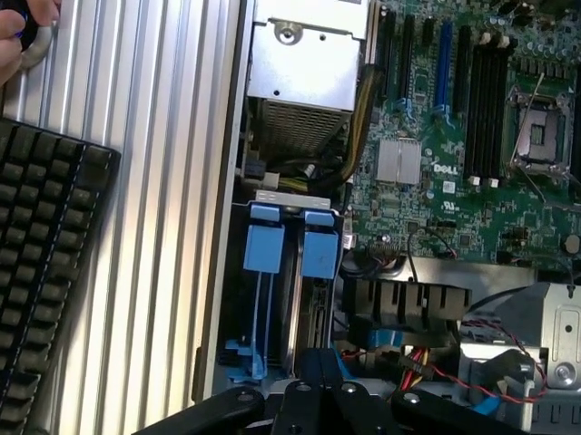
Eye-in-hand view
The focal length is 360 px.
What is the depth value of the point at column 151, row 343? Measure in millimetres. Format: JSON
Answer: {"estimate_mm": 353}
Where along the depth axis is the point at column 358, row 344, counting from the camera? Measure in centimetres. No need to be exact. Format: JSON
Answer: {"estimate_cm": 26}
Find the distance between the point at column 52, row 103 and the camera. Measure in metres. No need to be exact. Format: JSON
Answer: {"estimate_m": 0.34}
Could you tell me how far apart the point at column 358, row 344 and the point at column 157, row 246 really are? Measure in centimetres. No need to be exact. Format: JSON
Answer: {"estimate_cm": 21}
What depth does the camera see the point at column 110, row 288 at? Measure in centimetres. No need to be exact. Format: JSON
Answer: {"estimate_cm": 35}
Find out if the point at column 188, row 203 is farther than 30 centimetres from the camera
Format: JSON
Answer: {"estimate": true}
